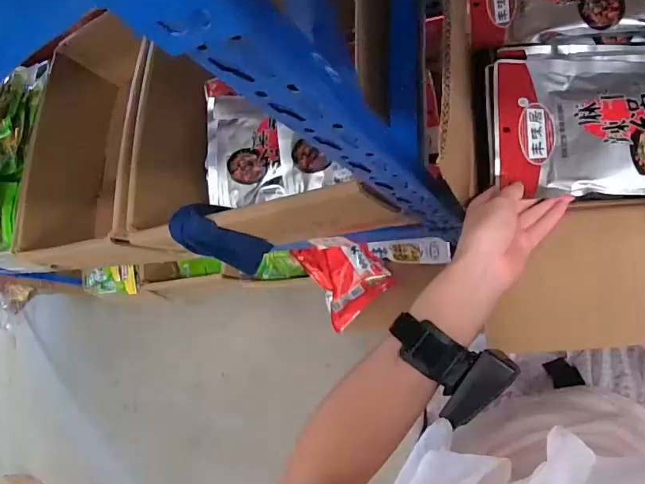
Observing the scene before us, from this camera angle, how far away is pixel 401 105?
0.485 m

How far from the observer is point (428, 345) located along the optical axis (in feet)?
1.156

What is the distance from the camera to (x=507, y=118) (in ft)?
1.484

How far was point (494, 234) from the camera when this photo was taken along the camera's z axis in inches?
14.31

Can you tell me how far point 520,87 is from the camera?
1.502ft

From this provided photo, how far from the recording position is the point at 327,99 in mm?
289

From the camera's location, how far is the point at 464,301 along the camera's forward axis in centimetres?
35.2

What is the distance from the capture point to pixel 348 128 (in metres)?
0.334

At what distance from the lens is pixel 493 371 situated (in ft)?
1.118
